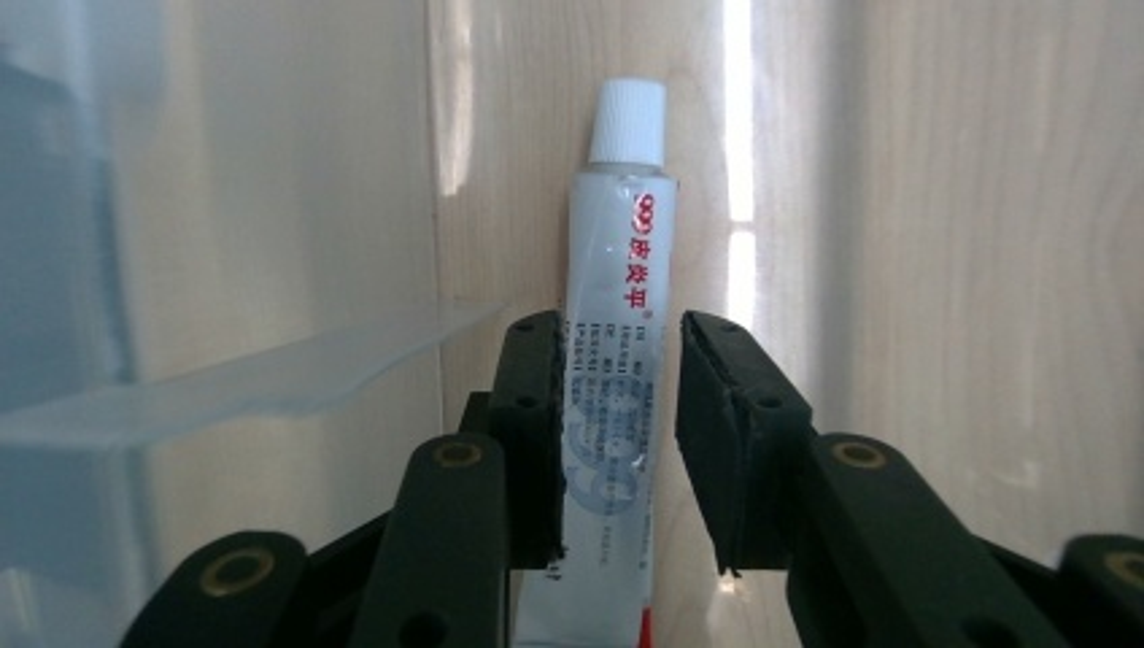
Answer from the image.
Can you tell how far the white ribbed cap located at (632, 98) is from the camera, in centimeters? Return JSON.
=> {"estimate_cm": 9}
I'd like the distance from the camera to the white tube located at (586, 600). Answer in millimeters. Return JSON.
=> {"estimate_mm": 100}
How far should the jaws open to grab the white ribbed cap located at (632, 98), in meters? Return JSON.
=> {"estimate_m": 0.01}
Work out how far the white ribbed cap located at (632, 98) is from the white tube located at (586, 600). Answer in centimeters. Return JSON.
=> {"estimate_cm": 8}
